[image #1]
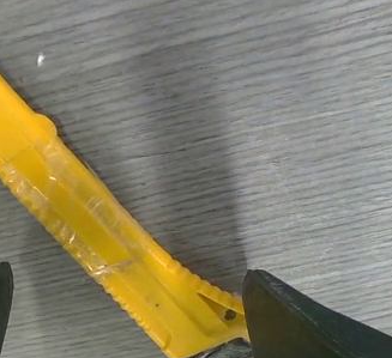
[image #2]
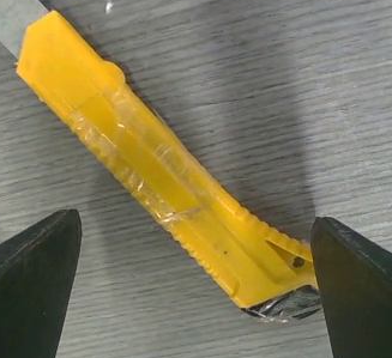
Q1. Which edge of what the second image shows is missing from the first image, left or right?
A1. left

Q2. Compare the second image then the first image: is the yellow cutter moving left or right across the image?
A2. left

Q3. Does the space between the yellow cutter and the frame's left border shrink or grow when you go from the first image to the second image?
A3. grow

